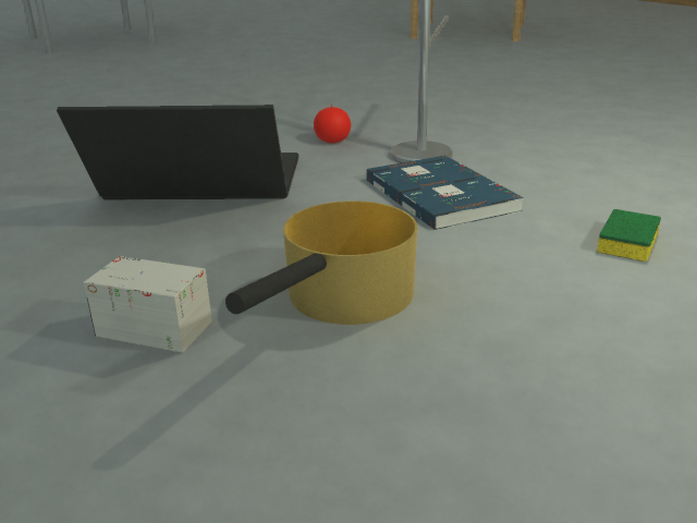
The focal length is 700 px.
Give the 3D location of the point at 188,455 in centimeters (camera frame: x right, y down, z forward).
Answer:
(-15.0, 18.2, 65.3)

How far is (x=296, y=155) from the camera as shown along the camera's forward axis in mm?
1397

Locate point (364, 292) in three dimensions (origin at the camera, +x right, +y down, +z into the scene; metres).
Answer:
(0.019, 0.037, 0.832)

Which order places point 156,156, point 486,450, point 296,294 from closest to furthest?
point 486,450
point 296,294
point 156,156

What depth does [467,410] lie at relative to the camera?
70.5 centimetres

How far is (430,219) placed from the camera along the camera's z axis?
1099 millimetres

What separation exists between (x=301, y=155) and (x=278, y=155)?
30.5 centimetres

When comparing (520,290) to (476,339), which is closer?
(476,339)

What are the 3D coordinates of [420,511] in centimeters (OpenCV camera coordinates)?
(6.1, 21.1, 58.8)

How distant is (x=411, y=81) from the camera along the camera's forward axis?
201.5 centimetres

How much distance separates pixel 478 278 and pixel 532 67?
1.41 m

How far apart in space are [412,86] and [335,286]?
125.6cm

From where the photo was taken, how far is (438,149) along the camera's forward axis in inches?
55.33

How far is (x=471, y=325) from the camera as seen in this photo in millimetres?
846

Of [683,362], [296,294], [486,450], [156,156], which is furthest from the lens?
[156,156]

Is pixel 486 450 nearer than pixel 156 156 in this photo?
Yes

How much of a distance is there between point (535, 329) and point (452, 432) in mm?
218

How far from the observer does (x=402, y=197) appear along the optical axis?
3.853ft

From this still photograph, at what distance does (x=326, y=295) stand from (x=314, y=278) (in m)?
0.03

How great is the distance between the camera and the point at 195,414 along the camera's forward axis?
0.71 m

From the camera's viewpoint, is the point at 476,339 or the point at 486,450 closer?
the point at 486,450

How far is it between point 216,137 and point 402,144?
1.539 feet

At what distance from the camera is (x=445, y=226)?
1.10 meters
